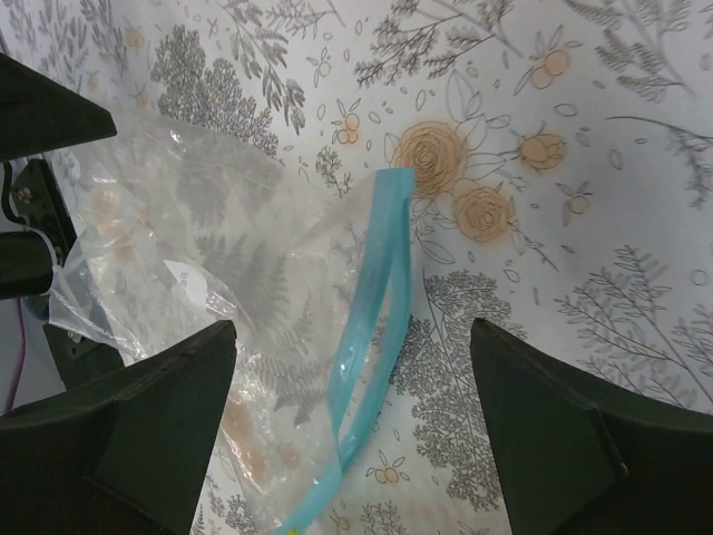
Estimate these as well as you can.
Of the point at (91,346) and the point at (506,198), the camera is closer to the point at (506,198).
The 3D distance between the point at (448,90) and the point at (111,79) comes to 29.0 centimetres.
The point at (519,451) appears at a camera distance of 10.3 centimetres.
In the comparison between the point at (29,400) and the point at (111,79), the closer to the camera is the point at (111,79).
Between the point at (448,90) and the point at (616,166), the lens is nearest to the point at (616,166).
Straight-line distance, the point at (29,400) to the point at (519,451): 59.3 centimetres.
